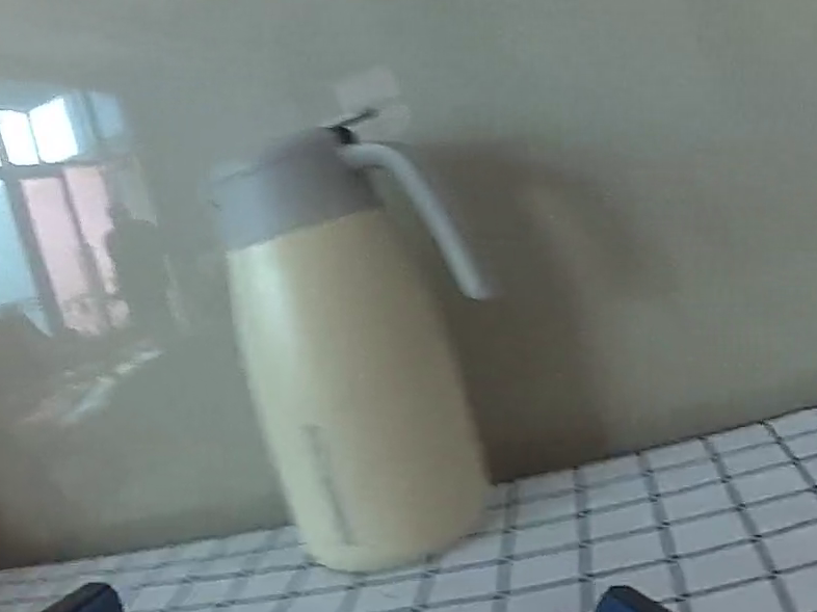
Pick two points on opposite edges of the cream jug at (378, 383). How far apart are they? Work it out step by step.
Physical span ≈ 26.6 cm
Edges: (312, 131), (424, 558)
Span in the image = √((424 - 312)² + (558 - 131)²) = 441 px
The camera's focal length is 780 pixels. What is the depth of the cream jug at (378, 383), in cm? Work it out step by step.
Distance from the camera = focal length × physical span / span in the image = 780 × 26.6 / 441 = 47.0 cm
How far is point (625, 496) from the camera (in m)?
0.47
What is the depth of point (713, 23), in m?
0.46
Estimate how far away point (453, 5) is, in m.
0.50
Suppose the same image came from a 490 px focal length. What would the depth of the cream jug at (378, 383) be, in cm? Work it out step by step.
Distance from the camera = focal length × physical span / span in the image = 490 × 26.6 / 441 = 29.6 cm
